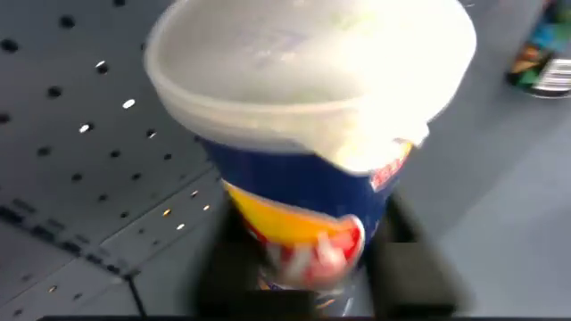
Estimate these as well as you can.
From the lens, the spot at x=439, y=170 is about 27 cm away.
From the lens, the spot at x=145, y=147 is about 20 cm away.
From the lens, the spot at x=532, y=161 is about 26 cm away.
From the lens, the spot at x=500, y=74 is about 34 cm away.
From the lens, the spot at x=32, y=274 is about 20 cm away.
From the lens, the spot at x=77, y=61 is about 15 cm away.
